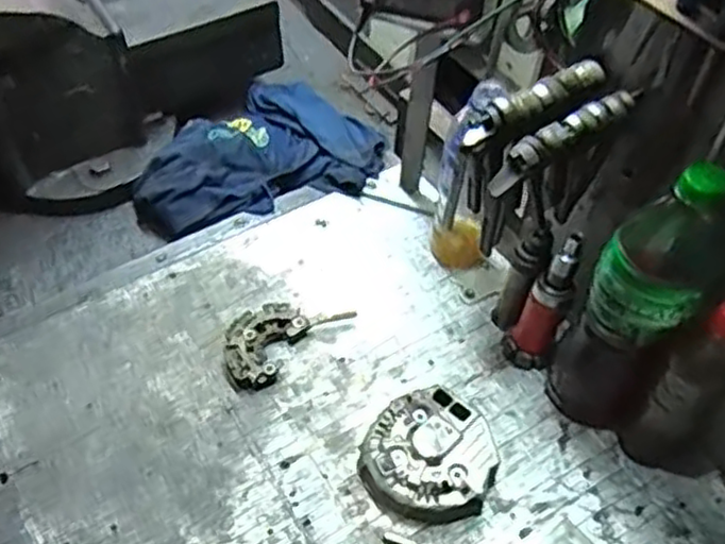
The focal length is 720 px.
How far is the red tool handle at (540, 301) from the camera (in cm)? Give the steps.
Endpoints: (572, 233), (519, 367)
True size ~ 13.0 cm
Apparent size = sqrt((572 - 519)**2 + (367 - 233)**2) = 144 px
Depth = focal length * true size / apparent size = 720 * 13.0 / 144 = 65.0 cm
